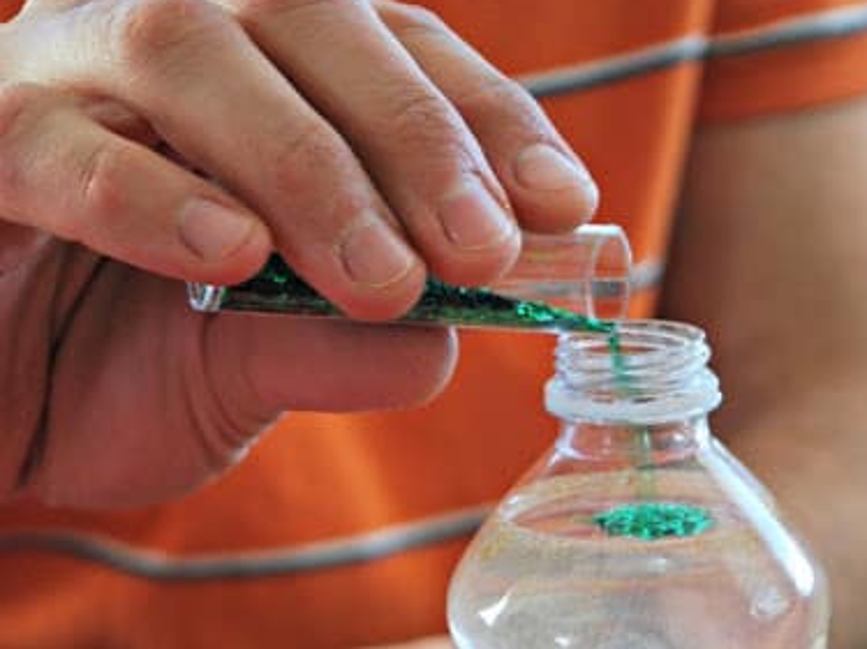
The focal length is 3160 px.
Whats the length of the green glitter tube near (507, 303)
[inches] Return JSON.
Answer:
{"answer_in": 3.1}
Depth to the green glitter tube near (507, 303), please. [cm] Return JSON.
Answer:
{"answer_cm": 57.8}
